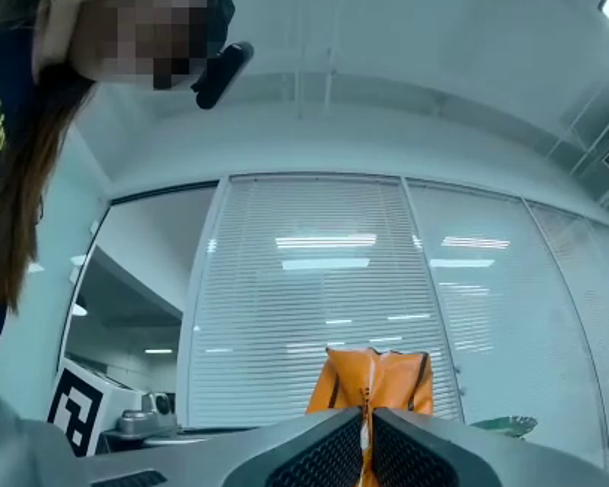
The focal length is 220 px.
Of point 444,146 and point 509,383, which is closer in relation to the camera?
point 509,383

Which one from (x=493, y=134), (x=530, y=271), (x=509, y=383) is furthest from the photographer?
(x=493, y=134)

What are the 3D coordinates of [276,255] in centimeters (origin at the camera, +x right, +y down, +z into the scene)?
(-13.1, 5.3, 107.0)

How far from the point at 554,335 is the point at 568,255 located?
0.806 m

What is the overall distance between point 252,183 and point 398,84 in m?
1.606

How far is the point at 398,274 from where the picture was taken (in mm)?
980

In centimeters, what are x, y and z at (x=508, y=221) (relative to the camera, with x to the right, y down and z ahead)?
(136.1, -22.9, 116.1)

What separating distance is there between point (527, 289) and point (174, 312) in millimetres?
3160

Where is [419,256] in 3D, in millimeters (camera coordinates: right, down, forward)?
(567, 52, 1029)

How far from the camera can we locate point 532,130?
1.667 metres

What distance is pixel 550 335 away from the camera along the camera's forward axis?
0.674 metres

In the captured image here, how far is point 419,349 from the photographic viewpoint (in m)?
0.764

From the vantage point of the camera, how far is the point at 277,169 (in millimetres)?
1357

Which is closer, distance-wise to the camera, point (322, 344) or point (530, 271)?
point (322, 344)

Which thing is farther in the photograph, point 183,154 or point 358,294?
point 183,154

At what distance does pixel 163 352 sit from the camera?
615.6cm

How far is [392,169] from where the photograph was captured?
1.375 meters

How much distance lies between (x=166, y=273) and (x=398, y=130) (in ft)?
8.253

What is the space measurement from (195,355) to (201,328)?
0.109 metres

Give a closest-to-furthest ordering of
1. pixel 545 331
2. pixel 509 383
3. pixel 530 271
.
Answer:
1. pixel 509 383
2. pixel 545 331
3. pixel 530 271

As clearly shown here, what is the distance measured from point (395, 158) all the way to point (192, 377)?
5.389ft

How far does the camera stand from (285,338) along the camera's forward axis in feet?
2.745

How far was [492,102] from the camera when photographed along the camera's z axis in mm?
1552
